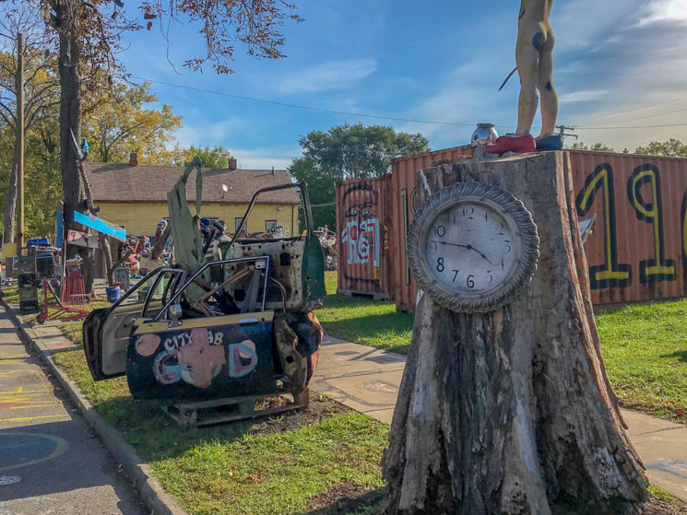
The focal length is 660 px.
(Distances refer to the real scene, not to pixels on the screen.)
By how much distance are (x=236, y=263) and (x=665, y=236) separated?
10.0 m

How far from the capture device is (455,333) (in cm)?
363

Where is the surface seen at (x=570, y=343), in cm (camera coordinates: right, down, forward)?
(121, 45, 352)

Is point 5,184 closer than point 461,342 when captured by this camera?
No

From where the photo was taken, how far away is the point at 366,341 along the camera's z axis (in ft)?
34.4

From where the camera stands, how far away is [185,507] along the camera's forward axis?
14.2 ft

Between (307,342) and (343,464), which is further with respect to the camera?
(307,342)

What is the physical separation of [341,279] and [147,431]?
11491 millimetres

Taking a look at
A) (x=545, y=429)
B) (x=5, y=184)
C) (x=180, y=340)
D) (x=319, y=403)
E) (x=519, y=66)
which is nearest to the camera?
(x=545, y=429)

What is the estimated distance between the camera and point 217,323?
5.95 meters

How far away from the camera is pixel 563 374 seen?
3.51 m

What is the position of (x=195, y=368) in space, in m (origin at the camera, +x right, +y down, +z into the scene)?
(-1.31, 0.97, 5.86)

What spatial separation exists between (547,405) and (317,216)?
55896 millimetres

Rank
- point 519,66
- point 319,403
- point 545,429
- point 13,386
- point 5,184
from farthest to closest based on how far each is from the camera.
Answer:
point 5,184 → point 13,386 → point 319,403 → point 519,66 → point 545,429

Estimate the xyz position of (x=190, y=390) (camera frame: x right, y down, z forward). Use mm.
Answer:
(-1366, 1182, 5936)

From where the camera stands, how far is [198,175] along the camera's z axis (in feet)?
23.5

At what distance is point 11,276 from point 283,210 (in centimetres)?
2321

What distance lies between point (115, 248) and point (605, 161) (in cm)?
2606

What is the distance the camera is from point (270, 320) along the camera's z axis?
5.99 meters

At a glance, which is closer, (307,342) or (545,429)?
(545,429)

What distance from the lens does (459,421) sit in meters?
3.57

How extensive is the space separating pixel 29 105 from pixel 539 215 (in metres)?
32.0

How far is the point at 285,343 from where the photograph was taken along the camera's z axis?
6.01 metres
